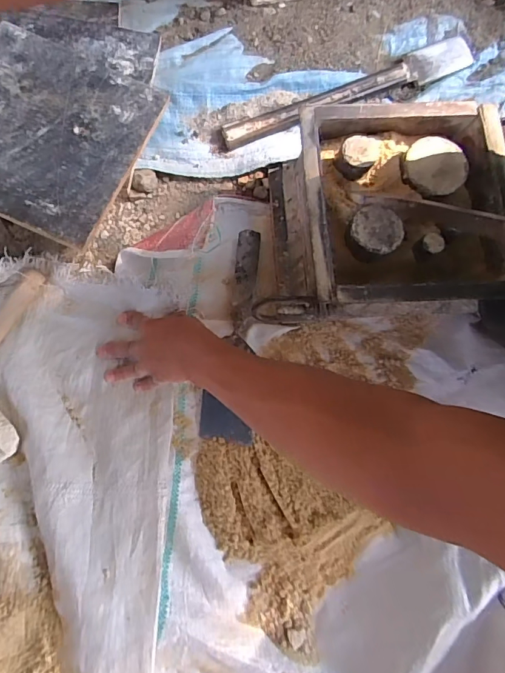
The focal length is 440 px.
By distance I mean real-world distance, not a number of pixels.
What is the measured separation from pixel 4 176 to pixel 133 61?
0.25 m

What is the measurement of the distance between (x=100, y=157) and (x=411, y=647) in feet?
2.15

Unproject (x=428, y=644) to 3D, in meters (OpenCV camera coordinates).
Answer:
(0.178, 0.311, 0.531)

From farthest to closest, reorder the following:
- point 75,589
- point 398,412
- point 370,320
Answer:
1. point 370,320
2. point 75,589
3. point 398,412

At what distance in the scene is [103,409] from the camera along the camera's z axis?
546 millimetres

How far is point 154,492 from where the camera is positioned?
527 mm

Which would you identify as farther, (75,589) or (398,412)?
(75,589)

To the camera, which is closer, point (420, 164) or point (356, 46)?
point (420, 164)

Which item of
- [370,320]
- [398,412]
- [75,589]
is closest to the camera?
[398,412]

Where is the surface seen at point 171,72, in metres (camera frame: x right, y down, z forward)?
(-0.119, -0.388, 0.575)

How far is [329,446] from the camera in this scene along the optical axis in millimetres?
286

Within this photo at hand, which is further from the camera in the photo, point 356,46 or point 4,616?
point 356,46

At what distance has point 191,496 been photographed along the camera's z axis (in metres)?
0.55

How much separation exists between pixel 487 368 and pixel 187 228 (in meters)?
0.41

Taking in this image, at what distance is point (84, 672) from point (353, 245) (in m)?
0.55

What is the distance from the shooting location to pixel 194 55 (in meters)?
0.58

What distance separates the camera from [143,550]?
0.51 m

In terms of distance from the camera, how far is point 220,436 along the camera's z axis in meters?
0.55

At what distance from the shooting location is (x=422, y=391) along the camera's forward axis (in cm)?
59.8

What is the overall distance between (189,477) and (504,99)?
711mm

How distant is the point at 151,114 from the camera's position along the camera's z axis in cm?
53.2

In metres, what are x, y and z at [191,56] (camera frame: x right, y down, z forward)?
(-0.092, -0.418, 0.583)

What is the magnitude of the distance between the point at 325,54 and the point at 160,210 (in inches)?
13.82
